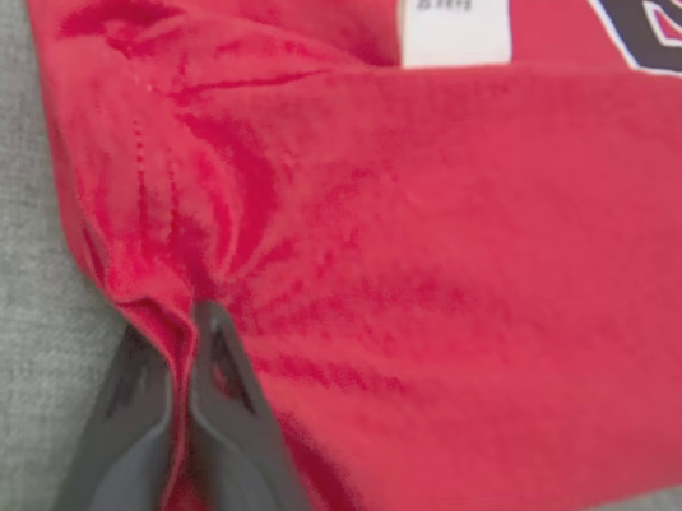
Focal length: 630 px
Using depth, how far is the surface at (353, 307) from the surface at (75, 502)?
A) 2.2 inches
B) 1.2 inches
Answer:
A) 2.2 inches
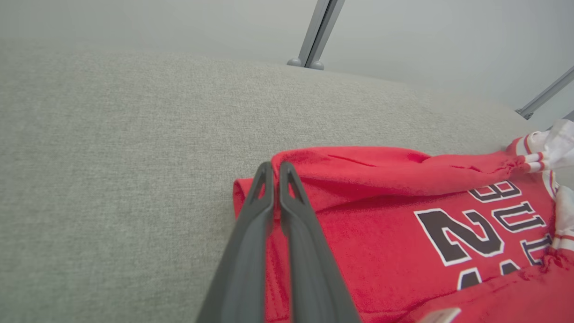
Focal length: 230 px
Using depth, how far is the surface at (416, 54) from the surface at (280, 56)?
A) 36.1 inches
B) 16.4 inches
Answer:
B) 16.4 inches
